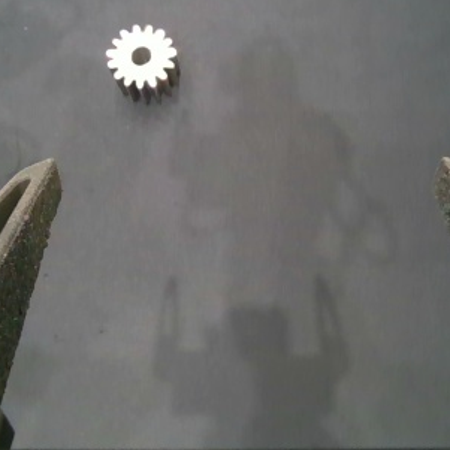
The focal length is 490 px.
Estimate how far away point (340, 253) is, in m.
0.346
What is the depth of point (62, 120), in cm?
37.9
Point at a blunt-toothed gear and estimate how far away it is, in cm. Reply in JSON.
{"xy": [144, 63], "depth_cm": 36.7}
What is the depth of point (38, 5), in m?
0.400
